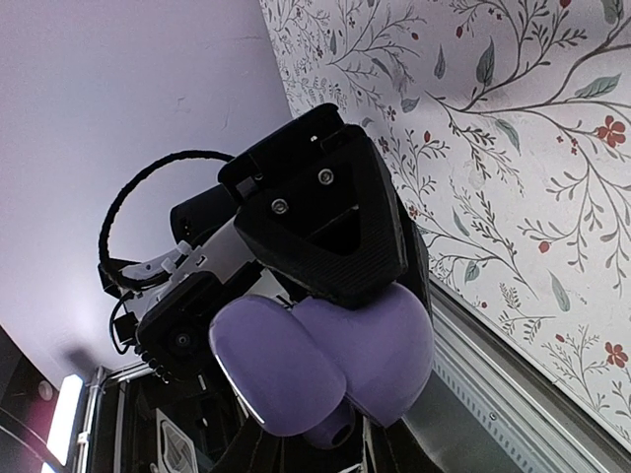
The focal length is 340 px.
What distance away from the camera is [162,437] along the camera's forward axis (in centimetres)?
318.7

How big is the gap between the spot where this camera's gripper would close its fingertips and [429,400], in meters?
0.50

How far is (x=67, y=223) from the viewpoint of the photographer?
61.8cm

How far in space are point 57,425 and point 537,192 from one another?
3.115 feet

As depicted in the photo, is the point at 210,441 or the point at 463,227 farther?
the point at 210,441

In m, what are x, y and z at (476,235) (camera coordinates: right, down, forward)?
(0.129, 0.001, 0.250)

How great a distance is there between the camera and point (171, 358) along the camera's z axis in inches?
5.45

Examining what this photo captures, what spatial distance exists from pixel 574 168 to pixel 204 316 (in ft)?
0.67

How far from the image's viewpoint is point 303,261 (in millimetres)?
94

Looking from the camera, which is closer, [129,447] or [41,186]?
[41,186]

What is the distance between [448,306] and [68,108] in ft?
2.53

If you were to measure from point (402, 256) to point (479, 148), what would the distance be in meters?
0.17

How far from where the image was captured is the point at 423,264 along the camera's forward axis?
12.3 cm

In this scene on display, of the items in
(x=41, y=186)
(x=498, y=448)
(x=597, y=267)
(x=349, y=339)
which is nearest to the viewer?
(x=349, y=339)

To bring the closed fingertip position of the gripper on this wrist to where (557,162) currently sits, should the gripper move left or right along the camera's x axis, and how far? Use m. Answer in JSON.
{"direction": "right", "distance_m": 0.132}

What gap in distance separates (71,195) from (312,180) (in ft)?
2.37

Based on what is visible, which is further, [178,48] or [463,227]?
[178,48]

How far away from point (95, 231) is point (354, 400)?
78.1cm

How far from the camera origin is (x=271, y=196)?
129 millimetres

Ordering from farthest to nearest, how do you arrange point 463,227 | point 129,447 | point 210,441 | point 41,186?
1. point 210,441
2. point 129,447
3. point 41,186
4. point 463,227

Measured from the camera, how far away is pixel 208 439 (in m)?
4.32

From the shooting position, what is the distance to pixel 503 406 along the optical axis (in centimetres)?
28.3

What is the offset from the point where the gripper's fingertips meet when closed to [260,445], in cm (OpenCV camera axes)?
(-1.4, -0.4, -2.8)

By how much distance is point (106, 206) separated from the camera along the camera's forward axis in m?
0.64

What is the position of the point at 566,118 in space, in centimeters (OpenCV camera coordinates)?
(12.9, -6.0, 13.4)

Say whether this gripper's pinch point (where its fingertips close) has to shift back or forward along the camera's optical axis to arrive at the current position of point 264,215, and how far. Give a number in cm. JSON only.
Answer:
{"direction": "forward", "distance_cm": 3.1}

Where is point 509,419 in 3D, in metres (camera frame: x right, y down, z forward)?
(0.199, 0.191, 0.272)
